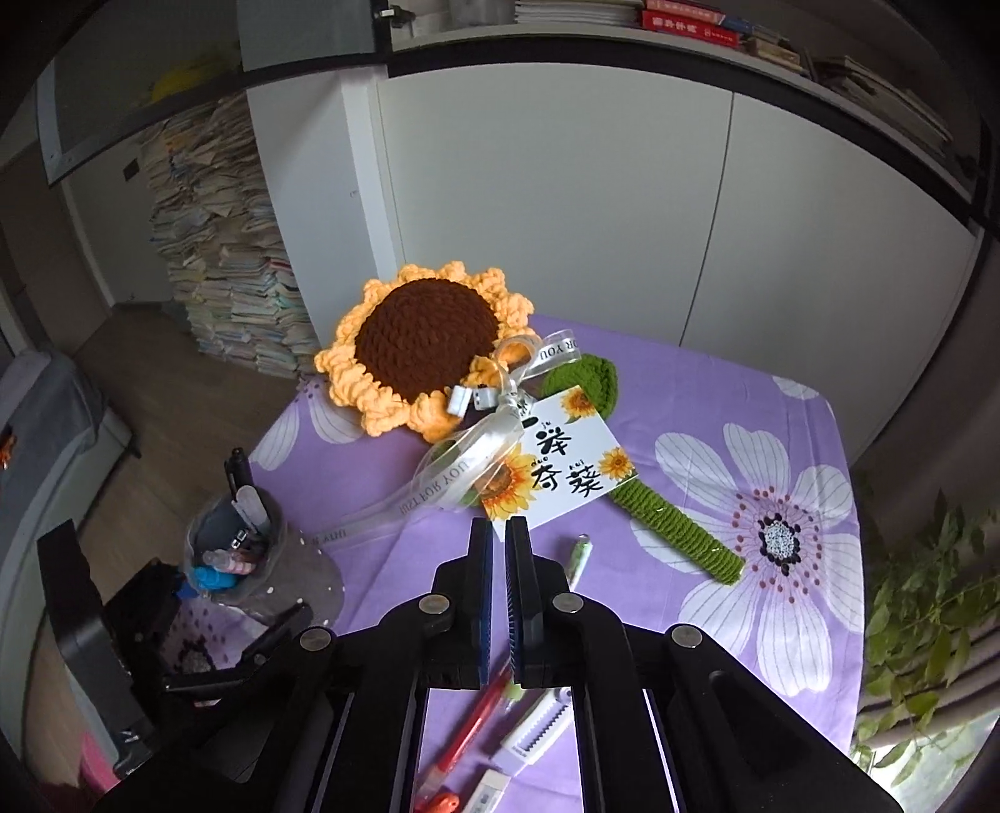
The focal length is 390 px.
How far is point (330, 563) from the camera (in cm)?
23.4
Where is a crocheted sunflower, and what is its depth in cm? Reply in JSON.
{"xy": [422, 334], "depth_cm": 30.4}
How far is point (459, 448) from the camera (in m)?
0.251
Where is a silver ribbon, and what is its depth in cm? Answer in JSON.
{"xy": [467, 458], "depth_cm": 25.0}
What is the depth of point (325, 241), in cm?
60.7
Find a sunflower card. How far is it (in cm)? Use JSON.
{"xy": [567, 461], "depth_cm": 27.3}
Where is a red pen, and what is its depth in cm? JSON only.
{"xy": [491, 695], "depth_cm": 19.2}
